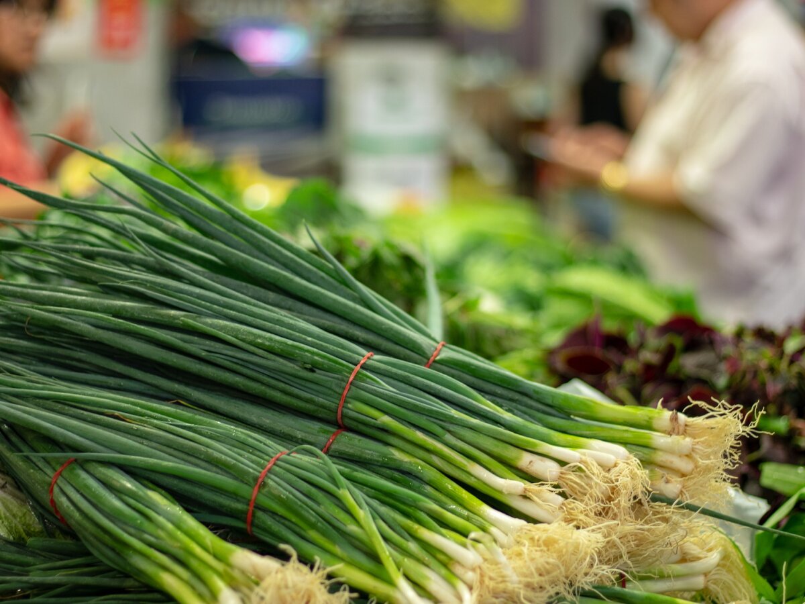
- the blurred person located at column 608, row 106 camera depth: 4.79 metres
